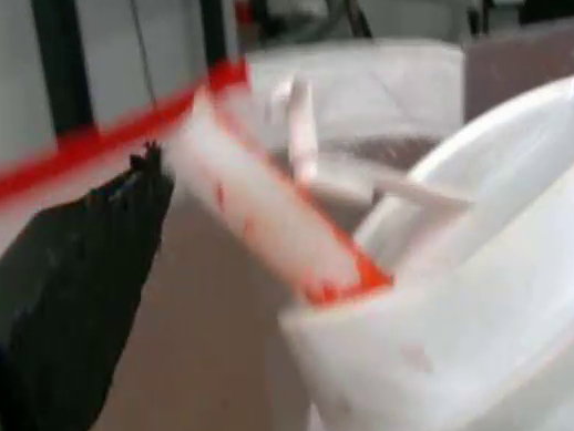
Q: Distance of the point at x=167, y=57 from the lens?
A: 1082 millimeters.
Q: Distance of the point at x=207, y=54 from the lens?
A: 1246 millimeters.
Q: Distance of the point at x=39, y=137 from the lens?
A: 855 millimeters.
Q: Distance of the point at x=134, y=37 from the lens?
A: 983 millimeters.
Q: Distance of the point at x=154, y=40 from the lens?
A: 1032 millimeters.
